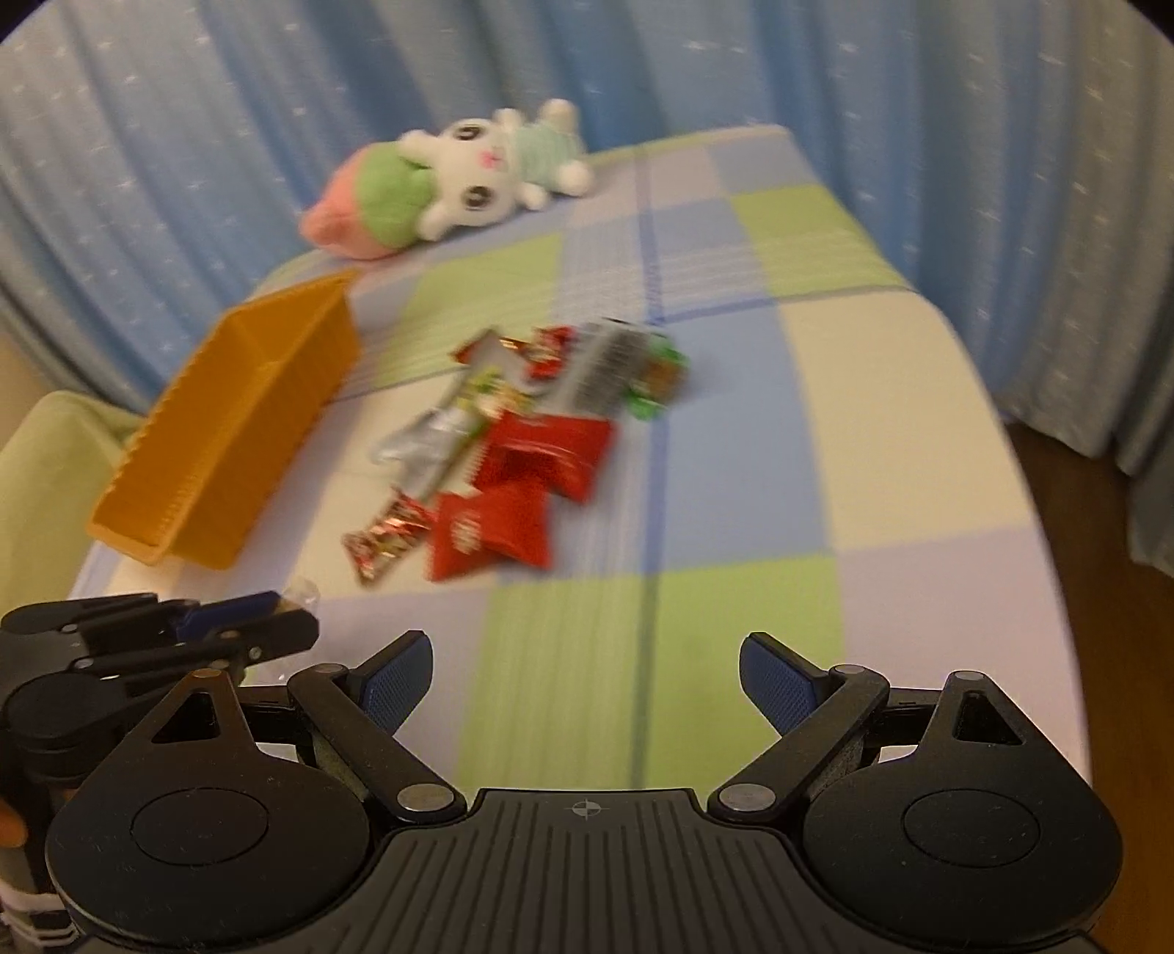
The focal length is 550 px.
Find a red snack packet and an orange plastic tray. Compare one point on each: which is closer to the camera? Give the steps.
Red snack packet: at (560, 452), depth ~ 24.4 cm
Orange plastic tray: at (230, 409), depth ~ 45.1 cm
Comparison: 24.4 < 45.1
Answer: red snack packet
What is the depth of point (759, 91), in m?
0.50
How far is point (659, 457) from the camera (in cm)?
26.0
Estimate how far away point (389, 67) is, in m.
0.57
